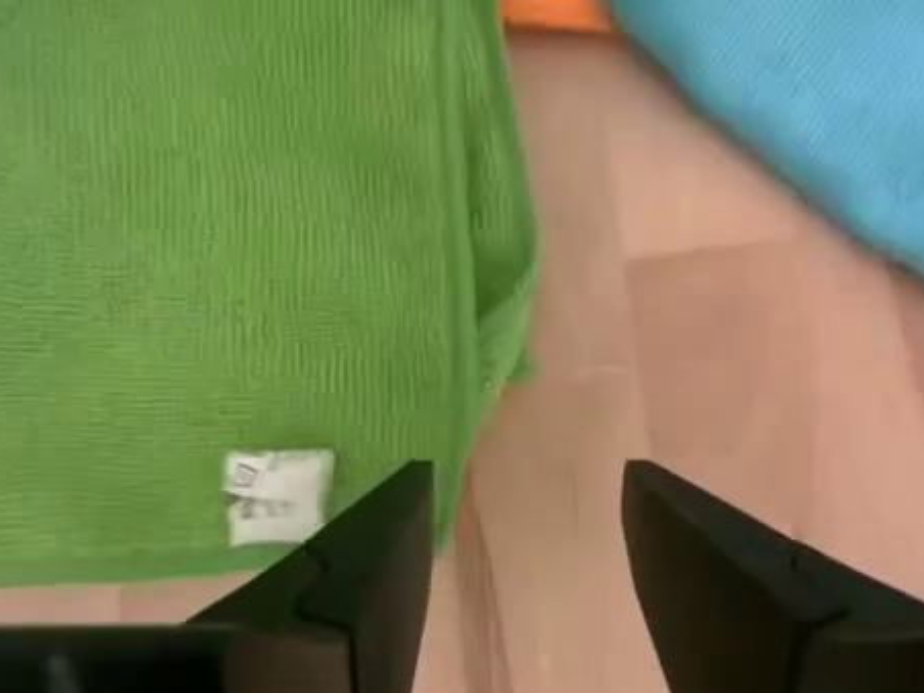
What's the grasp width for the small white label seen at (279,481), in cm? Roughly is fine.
roughly 2 cm

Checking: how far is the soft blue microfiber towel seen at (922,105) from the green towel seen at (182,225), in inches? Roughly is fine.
Somewhere around 7 in.

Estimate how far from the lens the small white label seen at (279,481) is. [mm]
About 152 mm from the camera.

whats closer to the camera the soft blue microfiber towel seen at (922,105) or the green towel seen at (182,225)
The green towel is in front.

